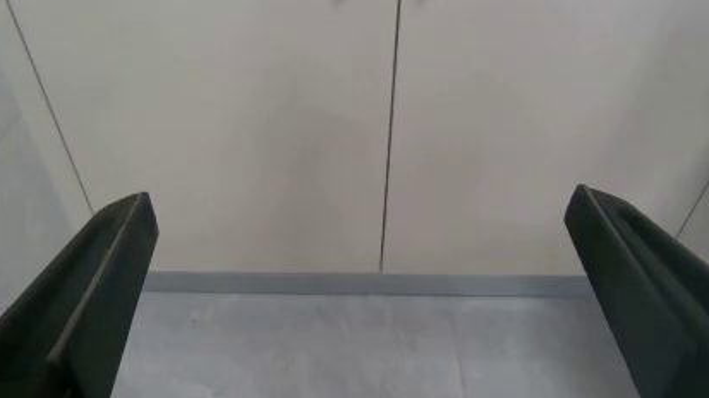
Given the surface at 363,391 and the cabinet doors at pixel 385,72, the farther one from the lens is the surface at 363,391.
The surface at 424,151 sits 28 inches from the camera.
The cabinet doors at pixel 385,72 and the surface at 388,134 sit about 3 inches from each other.
